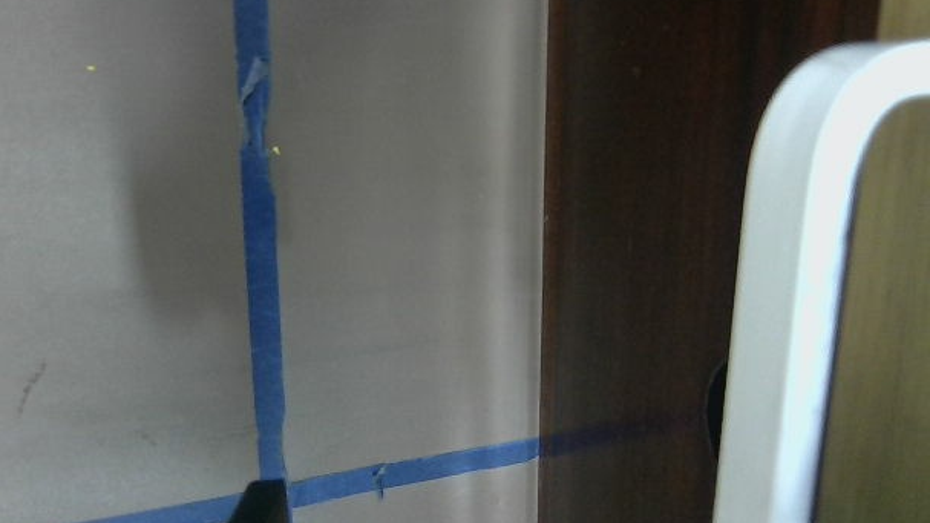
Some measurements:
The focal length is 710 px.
wrist image vertical delta from the gripper's centerline to the white handle at (x=785, y=327) - up: 47 mm
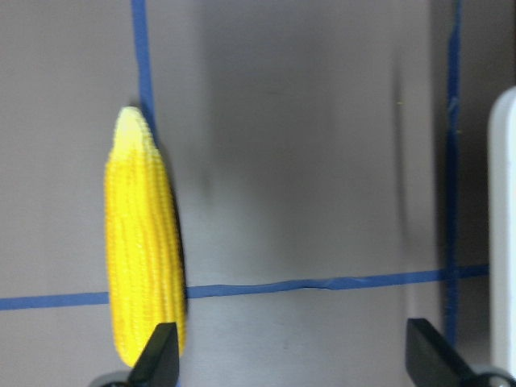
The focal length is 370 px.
wrist image vertical delta from the gripper's centerline to the corn at (x=145, y=258) - up: 2 mm
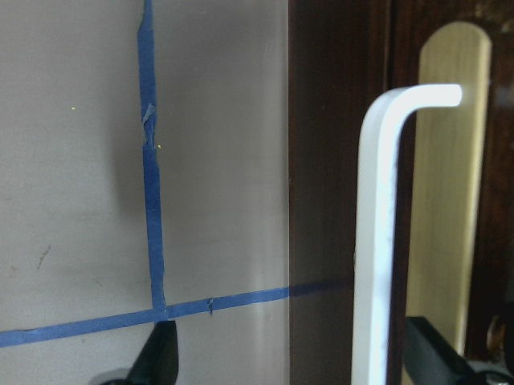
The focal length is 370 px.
wrist image vertical delta from the gripper's centerline to the pale yellowish wood inset at (x=454, y=160) - up: 72 mm
